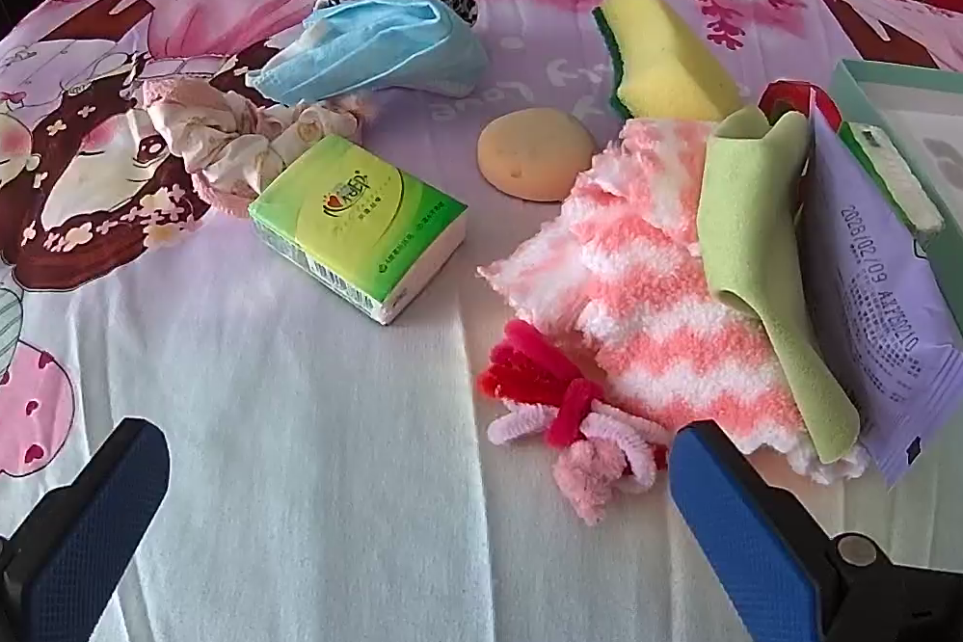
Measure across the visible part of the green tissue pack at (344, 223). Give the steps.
Real size ≈ 4.9 cm
Opposite edges: (305, 271), (394, 165)
Apparent size = sqrt((394 - 305)^2 + (271 - 165)^2) = 138 px
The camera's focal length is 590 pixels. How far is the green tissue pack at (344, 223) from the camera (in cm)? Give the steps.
Depth = focal length * real size / apparent size = 590 * 4.9 / 138 = 20.9 cm
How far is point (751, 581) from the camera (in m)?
0.071
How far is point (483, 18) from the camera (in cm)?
33.5
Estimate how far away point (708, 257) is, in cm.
12.3
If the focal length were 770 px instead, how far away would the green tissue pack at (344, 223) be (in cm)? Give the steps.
Depth = focal length * real size / apparent size = 770 * 4.9 / 138 = 27.3 cm
